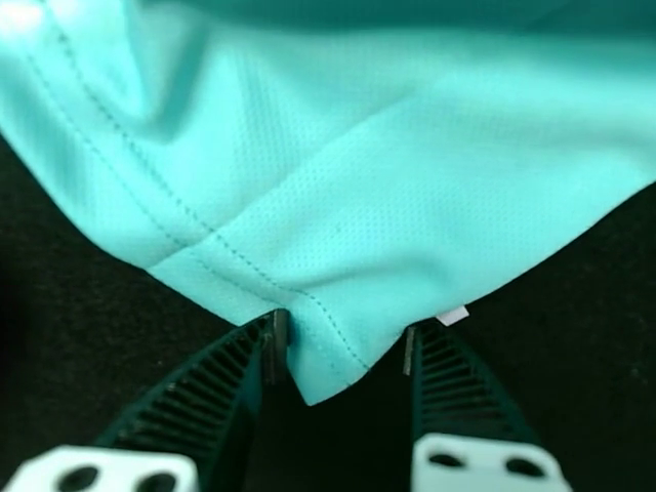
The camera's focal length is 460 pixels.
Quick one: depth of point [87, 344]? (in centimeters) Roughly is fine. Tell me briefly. The z-distance from the camera to point [87, 344] is 14 centimeters.
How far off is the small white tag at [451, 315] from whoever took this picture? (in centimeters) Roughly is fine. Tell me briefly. In this image, the depth of the small white tag at [451, 315] is roughly 12 centimeters.
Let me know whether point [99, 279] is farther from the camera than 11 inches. Nope.
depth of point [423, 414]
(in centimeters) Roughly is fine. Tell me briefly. The depth of point [423, 414] is 9 centimeters.
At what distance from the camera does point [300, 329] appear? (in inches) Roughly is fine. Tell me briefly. Looking through the camera, point [300, 329] is about 5 inches away.
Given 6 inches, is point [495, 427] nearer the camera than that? Yep.
